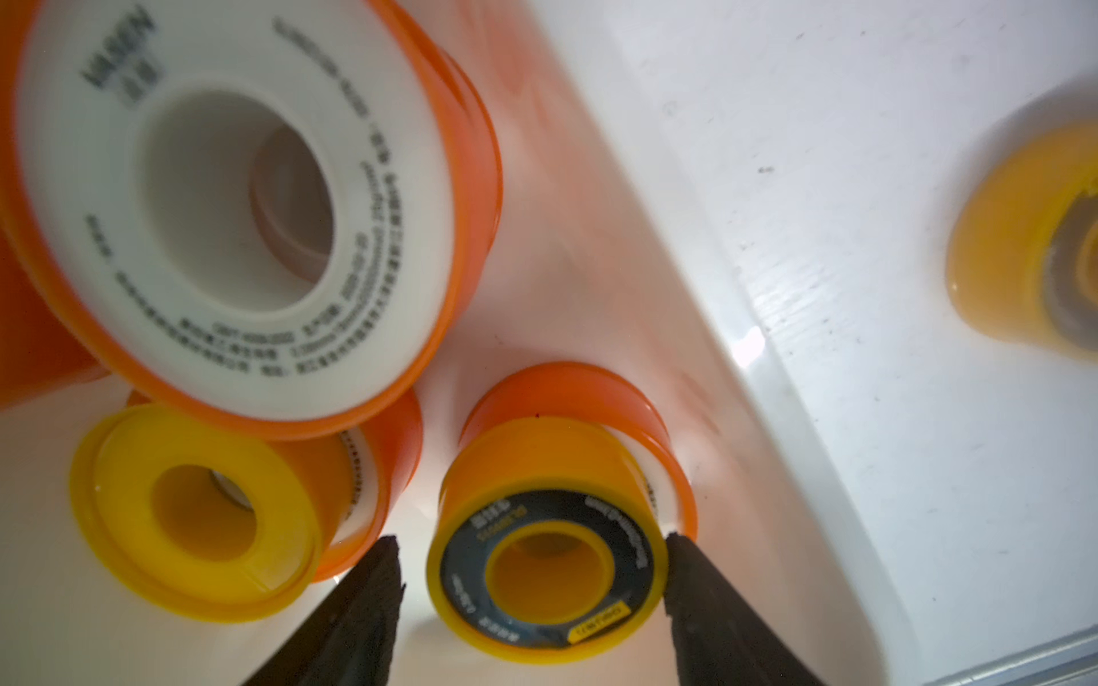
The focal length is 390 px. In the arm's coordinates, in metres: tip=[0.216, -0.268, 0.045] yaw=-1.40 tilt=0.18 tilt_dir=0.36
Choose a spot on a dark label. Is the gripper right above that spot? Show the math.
Dark label: at (548, 569)
Spot straight below the gripper: (543, 555)
Error right in the image: about 0.002 m
Error up in the image: about -0.002 m
Image right, in the arm's axes = (cos(yaw), sin(yaw)) = (cos(-1.40), sin(-1.40)) = (0.170, -0.985)
Image up, in the arm's axes = (-sin(yaw), cos(yaw)) = (0.985, 0.170)
Move = error right * image right + error up * image up = 0.002 * (0.170, -0.985) + (-0.002) * (0.985, 0.170) = (-0.002, -0.002) m
Target = tip + move = (0.216, -0.268) + (-0.002, -0.002) = (0.214, -0.270) m
Length of the move = sqrt((-0.002)^2 + (-0.002)^2) = 0.003 m
Lined up (within 0.02 m)? 0.003 < 0.02, so yes
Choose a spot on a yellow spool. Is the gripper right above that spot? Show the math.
Yellow spool: at (190, 517)
Spot straight below the gripper: (543, 555)
Error right in the image: about -0.088 m
Error up in the image: about 0.008 m
Image right, in the arm's axes = (cos(yaw), sin(yaw)) = (cos(-1.40), sin(-1.40)) = (0.170, -0.985)
Image up, in the arm's axes = (-sin(yaw), cos(yaw)) = (0.985, 0.170)
Move = error right * image right + error up * image up = -0.088 * (0.170, -0.985) + 0.008 * (0.985, 0.170) = (-0.007, 0.088) m
Target = tip + move = (0.216, -0.268) + (-0.007, 0.088) = (0.209, -0.180) m
Length of the move = sqrt((-0.007)^2 + 0.088^2) = 0.088 m
Lined up (within 0.02 m)? 0.088 >= 0.02, so no
